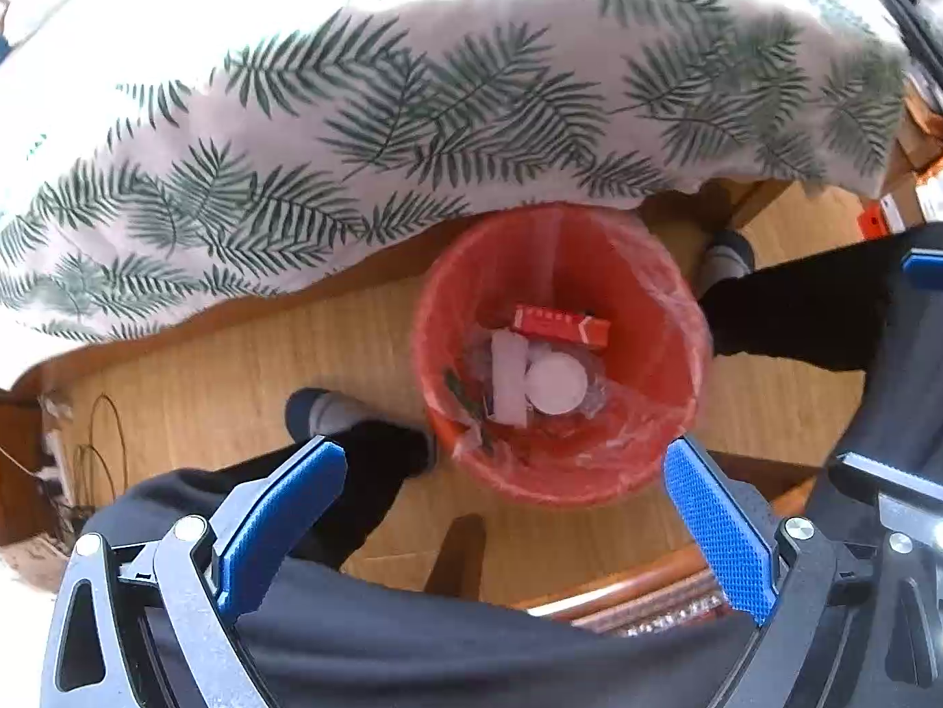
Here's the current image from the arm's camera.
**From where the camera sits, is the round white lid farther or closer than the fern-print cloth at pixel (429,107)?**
farther

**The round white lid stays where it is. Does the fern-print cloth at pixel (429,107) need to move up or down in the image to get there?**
down

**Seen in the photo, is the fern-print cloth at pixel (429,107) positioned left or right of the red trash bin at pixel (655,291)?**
left

